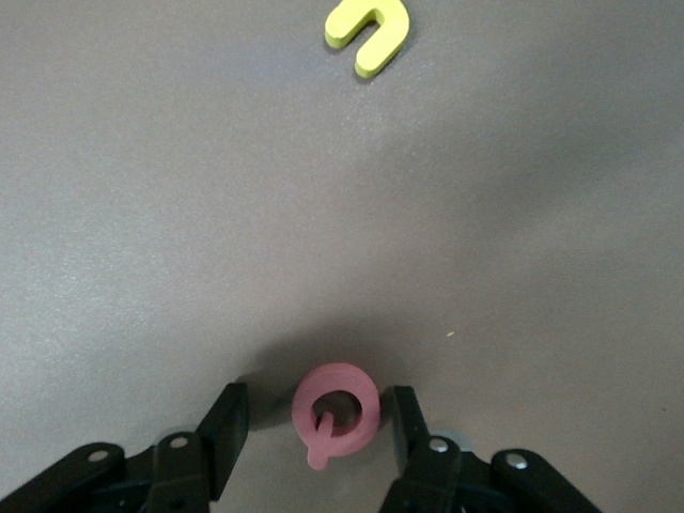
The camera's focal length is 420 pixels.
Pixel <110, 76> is 0.0 centimeters above the table.
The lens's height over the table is 14.8 centimeters.
